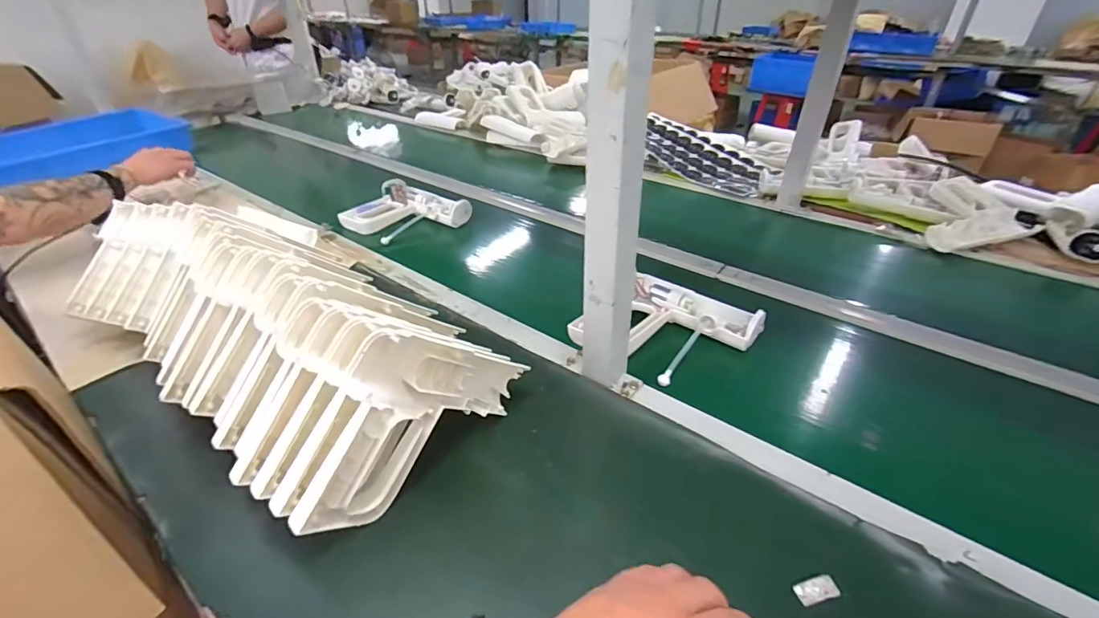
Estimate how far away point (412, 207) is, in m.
0.975
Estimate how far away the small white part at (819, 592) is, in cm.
39.1
